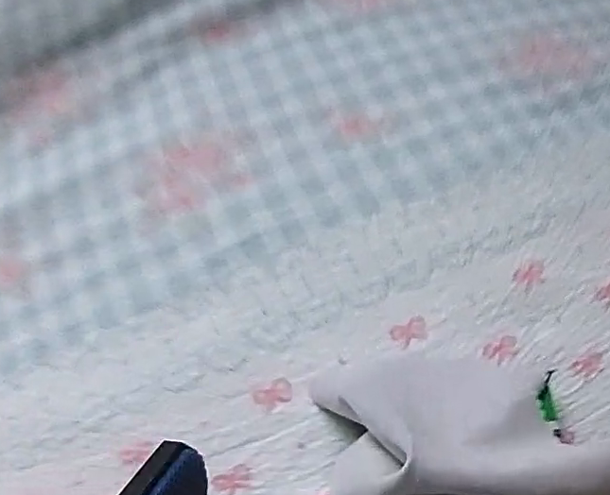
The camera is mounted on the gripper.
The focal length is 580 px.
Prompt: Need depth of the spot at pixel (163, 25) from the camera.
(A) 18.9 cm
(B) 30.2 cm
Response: (B)

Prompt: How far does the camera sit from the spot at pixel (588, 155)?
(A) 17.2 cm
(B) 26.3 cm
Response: (B)

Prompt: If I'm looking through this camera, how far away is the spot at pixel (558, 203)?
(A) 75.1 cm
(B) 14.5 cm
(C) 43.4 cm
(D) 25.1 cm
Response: (D)

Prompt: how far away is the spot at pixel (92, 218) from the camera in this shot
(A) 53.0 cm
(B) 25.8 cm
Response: (B)

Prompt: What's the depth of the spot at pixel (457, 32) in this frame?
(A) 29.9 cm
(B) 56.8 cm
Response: (A)

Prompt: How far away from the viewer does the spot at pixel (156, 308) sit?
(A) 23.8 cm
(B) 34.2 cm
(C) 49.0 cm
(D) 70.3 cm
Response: (A)

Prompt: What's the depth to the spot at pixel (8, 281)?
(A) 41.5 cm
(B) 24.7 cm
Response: (B)

